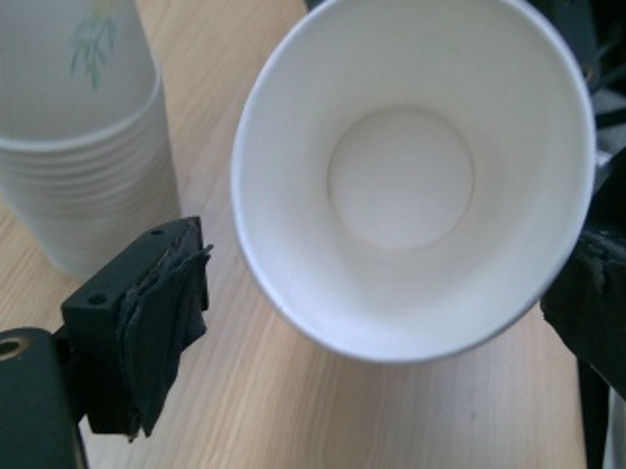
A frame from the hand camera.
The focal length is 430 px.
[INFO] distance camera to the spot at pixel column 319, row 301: 3.8 in.
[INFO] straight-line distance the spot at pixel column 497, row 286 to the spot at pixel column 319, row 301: 1.5 in.
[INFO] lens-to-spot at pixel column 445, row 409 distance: 8.5 in.
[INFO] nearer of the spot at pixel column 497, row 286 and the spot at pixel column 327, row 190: The spot at pixel column 497, row 286.
